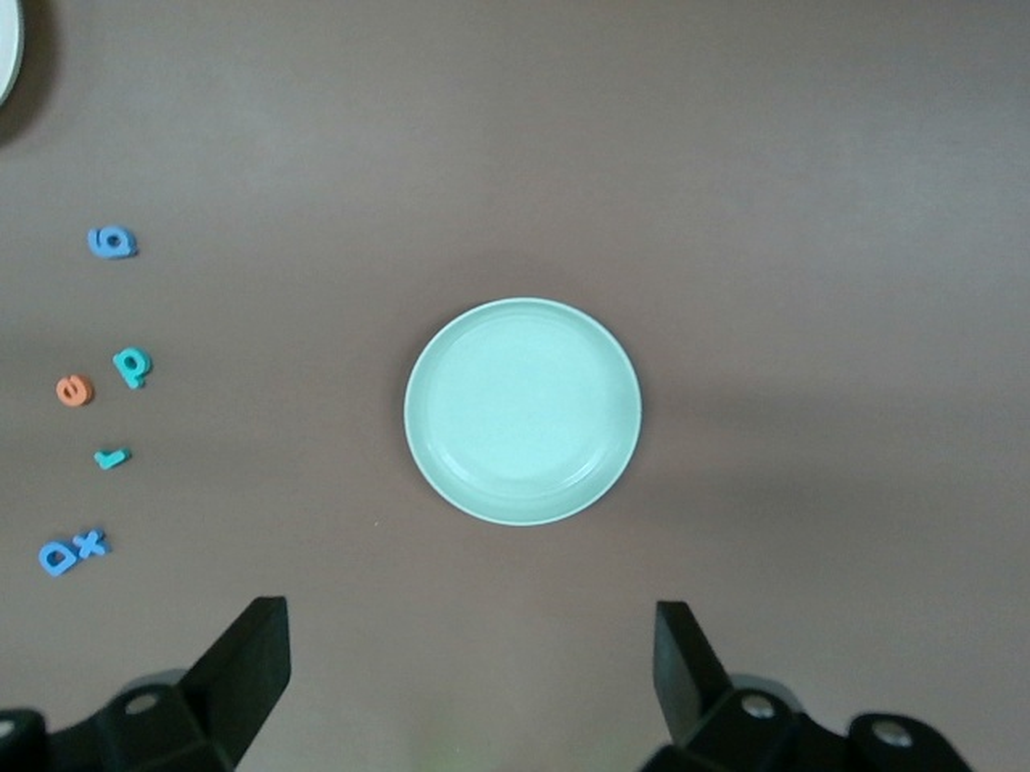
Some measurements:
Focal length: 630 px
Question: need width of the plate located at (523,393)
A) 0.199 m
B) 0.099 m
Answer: A

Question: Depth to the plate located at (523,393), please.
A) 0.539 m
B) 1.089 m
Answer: A

